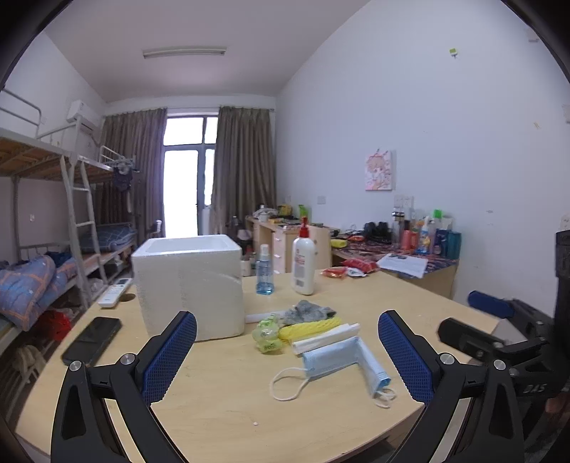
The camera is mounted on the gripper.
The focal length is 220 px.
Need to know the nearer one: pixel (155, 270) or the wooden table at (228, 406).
the wooden table at (228, 406)
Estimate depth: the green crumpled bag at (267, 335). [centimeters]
31.1 centimeters
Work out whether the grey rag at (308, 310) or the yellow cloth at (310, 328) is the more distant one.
the grey rag
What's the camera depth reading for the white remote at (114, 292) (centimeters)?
43.4 centimeters
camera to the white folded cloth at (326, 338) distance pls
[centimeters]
32.1 centimeters
